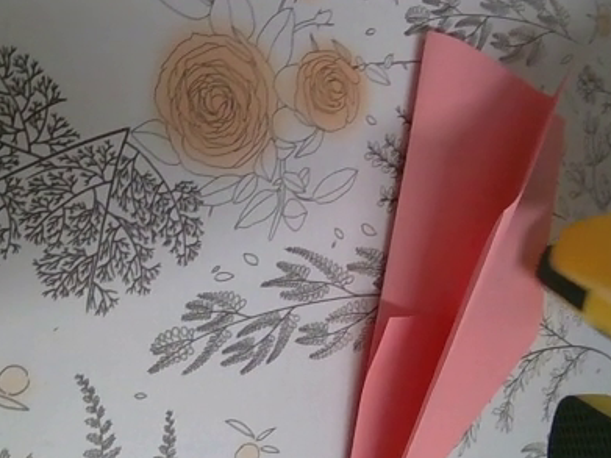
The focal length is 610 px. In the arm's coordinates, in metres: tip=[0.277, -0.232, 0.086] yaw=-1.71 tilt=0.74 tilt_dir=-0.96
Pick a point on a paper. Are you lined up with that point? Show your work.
Paper: at (461, 300)
Spot straight below the gripper: (92, 350)
Error right in the image ≈ 0.138 m
Error up in the image ≈ 0.001 m
Image right, in the arm's axes = (cos(yaw), sin(yaw)) = (cos(-1.71), sin(-1.71)) = (-0.139, -0.990)
Image up, in the arm's axes = (-sin(yaw), cos(yaw)) = (0.990, -0.139)
Move = error right × image right + error up × image up = 0.138 × (-0.139, -0.990) + 0.001 × (0.990, -0.139) = (-0.018, -0.137) m
New position = tip + move = (0.277, -0.232) + (-0.018, -0.137) = (0.259, -0.369) m
Length of the move = √((-0.018)² + (-0.137)²) = 0.138 m
Lined up (within 0.02 m)? 0.138 ≥ 0.02, so no
